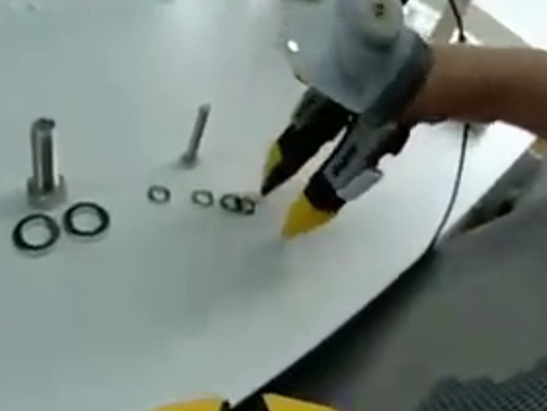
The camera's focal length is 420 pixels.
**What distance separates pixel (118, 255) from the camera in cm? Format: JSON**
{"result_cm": 27.3}

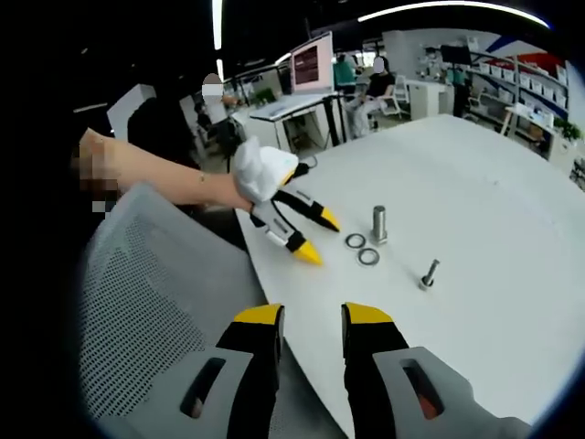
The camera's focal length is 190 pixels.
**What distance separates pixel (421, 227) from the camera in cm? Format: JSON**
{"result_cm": 30.1}

